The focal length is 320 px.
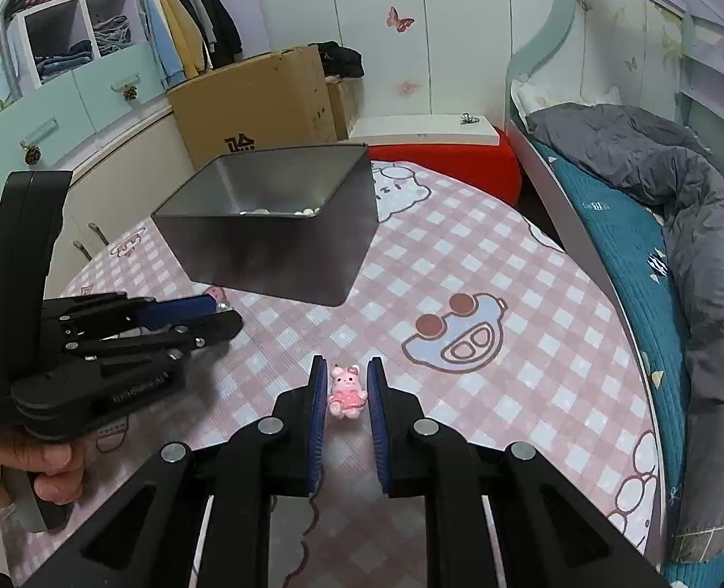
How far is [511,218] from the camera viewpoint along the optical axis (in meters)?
0.234

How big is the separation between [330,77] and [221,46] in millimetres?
521

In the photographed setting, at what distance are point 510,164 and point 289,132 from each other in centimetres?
87.5

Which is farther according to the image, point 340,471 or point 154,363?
point 340,471

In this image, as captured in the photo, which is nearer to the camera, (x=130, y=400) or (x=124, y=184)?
(x=130, y=400)

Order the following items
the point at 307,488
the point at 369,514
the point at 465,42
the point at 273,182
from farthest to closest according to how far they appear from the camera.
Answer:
1. the point at 465,42
2. the point at 273,182
3. the point at 369,514
4. the point at 307,488

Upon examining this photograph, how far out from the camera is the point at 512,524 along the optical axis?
0.053 metres

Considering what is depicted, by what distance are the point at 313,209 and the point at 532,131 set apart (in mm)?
1157

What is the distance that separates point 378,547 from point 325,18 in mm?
1631

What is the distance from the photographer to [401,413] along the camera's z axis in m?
0.089

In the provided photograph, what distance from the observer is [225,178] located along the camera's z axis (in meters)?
0.256

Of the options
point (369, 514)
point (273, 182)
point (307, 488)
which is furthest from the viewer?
point (273, 182)

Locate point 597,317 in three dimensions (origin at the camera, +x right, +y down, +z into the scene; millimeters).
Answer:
(152, 16, 163)

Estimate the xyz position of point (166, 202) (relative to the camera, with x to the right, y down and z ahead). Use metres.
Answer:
(-0.147, -0.070, 0.201)

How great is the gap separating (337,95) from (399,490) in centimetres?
128.8

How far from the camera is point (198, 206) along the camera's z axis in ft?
0.768

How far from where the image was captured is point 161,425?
151 mm

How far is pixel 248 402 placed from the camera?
159mm

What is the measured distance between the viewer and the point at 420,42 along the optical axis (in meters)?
1.073

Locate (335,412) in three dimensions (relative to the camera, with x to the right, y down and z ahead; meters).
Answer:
(-0.010, 0.046, 0.118)

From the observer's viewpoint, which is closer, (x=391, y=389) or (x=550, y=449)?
(x=391, y=389)

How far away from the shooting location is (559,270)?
19.3 cm

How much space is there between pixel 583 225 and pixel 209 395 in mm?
874
